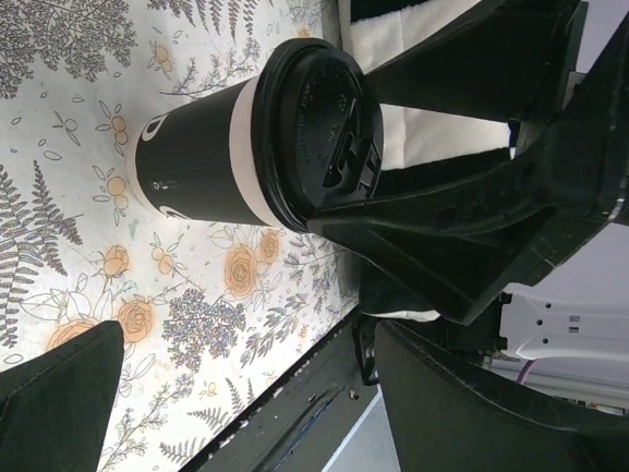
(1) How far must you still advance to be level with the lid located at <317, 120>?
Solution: ~9.9cm
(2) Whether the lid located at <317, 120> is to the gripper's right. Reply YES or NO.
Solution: YES
